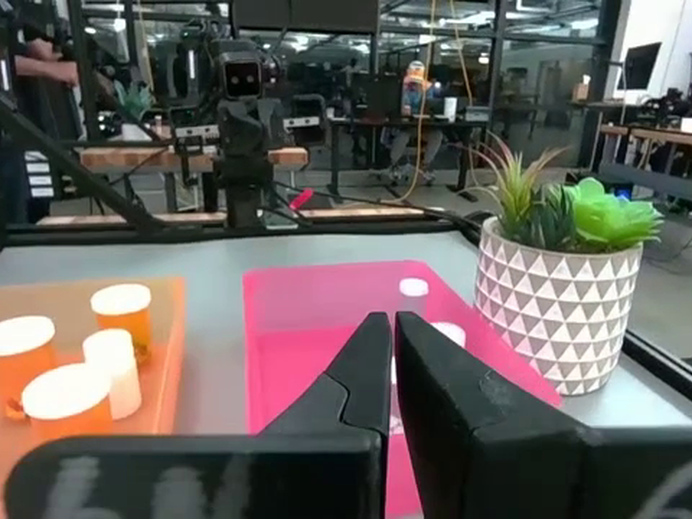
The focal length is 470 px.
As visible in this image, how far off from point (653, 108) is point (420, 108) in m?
1.695

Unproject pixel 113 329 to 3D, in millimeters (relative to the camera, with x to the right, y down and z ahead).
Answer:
(-174, 52, 353)

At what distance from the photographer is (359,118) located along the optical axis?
3.754 meters

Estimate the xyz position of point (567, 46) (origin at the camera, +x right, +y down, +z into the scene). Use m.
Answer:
(2.211, -2.122, 4.572)

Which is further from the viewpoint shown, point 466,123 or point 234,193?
point 466,123

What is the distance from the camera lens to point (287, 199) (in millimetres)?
785

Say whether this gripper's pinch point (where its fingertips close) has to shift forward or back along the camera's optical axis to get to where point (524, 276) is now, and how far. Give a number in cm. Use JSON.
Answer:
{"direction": "forward", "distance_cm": 25.7}

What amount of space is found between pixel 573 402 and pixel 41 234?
74.1cm

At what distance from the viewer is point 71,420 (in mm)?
267

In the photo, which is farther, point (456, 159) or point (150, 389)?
point (456, 159)

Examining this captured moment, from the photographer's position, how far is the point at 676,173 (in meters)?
3.226

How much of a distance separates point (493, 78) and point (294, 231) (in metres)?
4.436

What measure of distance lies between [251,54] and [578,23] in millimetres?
5097

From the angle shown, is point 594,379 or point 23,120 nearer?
point 594,379

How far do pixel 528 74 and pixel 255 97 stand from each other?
188.55 inches

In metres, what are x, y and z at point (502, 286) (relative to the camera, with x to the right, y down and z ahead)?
(0.129, 0.022, 0.384)

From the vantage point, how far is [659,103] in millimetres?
3276

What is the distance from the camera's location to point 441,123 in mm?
3941

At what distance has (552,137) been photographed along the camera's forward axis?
15.837 feet

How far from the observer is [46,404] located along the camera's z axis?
0.267 m

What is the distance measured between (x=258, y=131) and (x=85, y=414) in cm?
35.9

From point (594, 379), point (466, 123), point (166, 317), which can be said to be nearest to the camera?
point (594, 379)

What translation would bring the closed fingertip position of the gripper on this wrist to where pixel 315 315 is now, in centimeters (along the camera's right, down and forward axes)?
(-4.4, 3.9, 36.9)

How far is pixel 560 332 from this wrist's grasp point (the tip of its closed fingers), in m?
0.301

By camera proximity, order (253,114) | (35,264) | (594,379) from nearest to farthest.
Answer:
1. (594,379)
2. (253,114)
3. (35,264)

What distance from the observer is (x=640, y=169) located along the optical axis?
3223 millimetres

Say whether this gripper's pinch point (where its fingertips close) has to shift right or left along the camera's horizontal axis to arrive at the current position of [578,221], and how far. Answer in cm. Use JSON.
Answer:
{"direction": "right", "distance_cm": 16.7}
